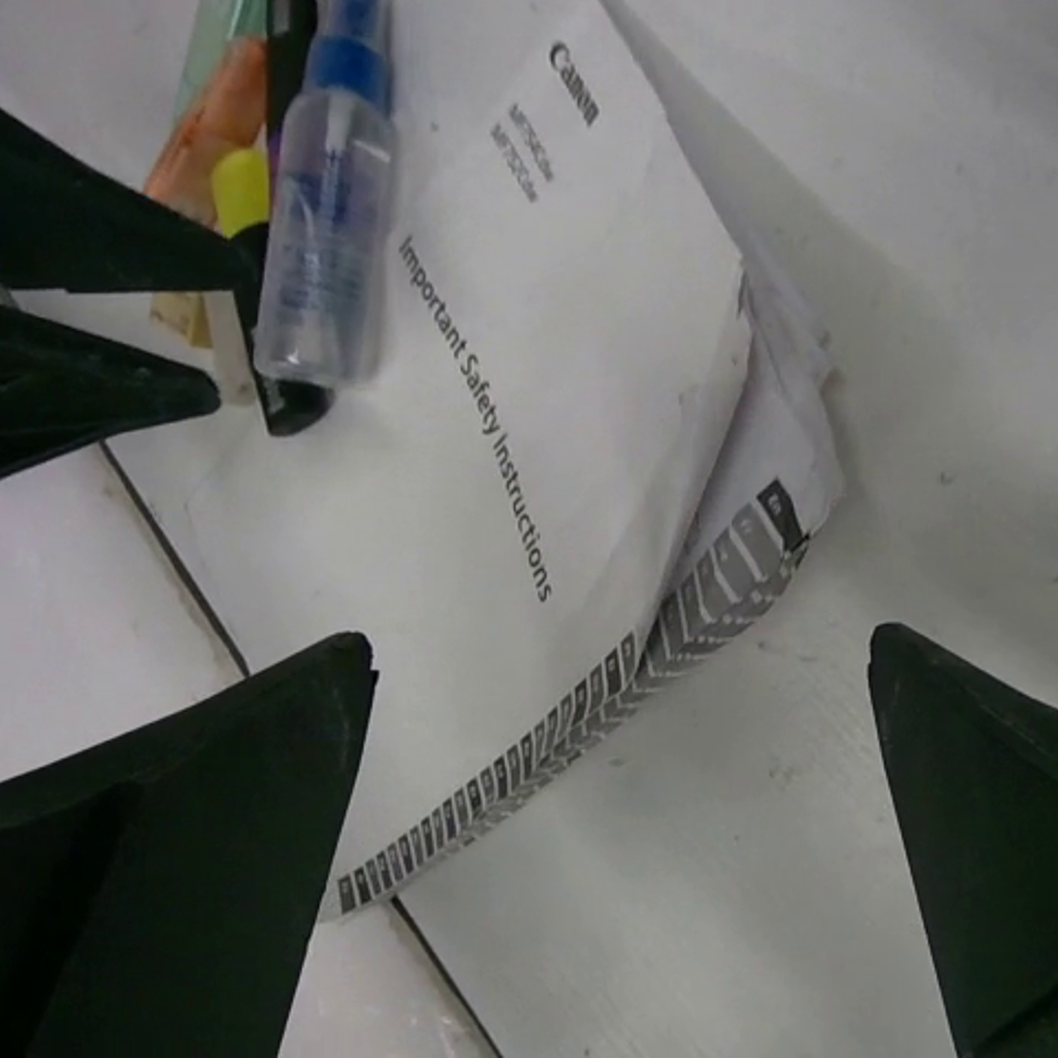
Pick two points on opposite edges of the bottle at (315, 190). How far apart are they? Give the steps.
True span ≈ 3.4 cm
Endpoints: (277, 187), (387, 196)
Apparent span = √((387 − 277)² + (196 − 187)²) = 110 px
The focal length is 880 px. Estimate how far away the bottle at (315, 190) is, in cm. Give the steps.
Distance from the camera = focal length × true span ÷ apparent span = 880 × 3.4 ÷ 110 = 27.2 cm
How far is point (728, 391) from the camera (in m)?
0.178
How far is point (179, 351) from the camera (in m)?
0.360
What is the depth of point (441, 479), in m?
0.287
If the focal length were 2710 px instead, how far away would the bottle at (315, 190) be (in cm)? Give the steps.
Distance from the camera = focal length × true span ÷ apparent span = 2710 × 3.4 ÷ 110 = 83.8 cm
